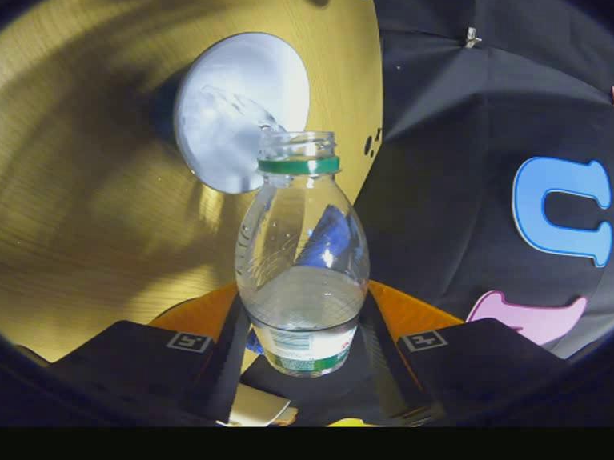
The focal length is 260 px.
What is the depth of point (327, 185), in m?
0.102
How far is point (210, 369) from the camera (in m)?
0.064
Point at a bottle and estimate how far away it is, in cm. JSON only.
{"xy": [300, 249], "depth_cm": 9.9}
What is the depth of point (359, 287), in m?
0.109
